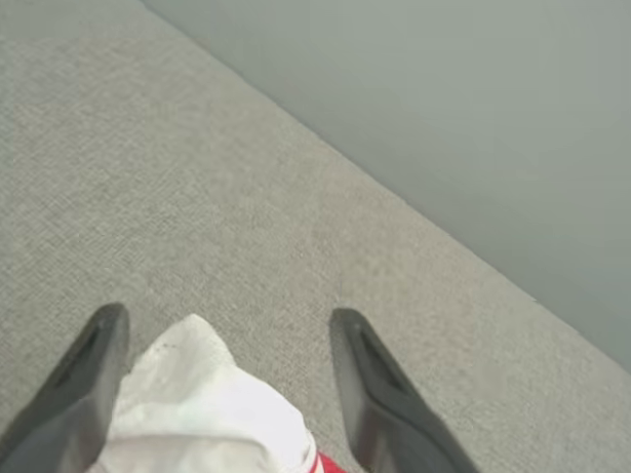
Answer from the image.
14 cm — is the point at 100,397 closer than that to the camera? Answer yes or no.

Yes.

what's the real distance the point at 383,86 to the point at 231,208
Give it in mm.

313

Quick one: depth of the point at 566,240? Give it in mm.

577

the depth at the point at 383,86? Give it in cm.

55.2

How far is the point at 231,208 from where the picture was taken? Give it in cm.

29.5

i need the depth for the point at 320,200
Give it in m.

0.334

